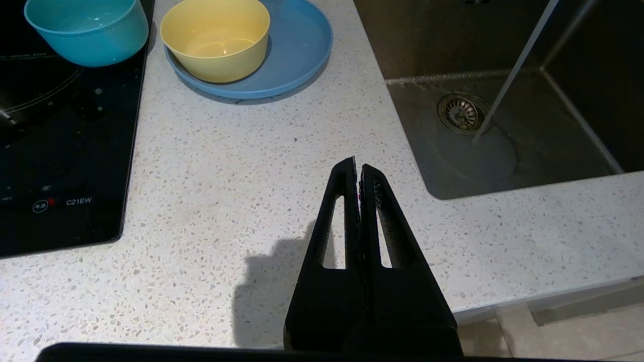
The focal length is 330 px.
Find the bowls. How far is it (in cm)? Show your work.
Position in the image: (216, 39)
Edges: (163, 41), (266, 41)
Size in pixels = 266 − 163 = 103 px
Actual size ≈ 11.2 cm
Distance = focal length × actual size ÷ size in pixels = 330 × 11.2 ÷ 103 = 35.9 cm
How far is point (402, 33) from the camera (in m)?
0.611
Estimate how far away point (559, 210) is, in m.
0.316
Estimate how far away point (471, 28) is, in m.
0.623
